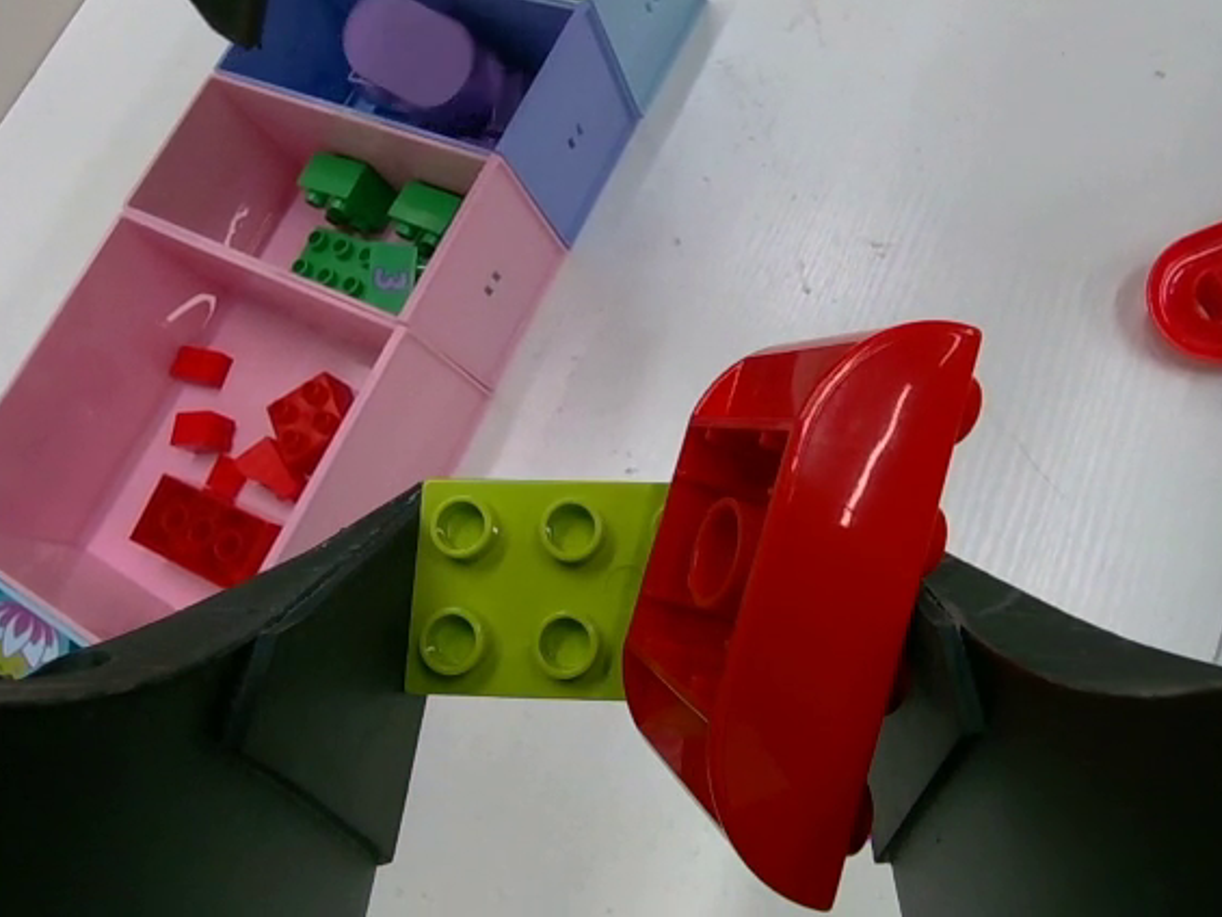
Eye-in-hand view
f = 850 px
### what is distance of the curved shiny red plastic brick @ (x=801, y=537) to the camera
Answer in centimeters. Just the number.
8.5

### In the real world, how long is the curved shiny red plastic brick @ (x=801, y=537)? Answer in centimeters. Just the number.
5.1

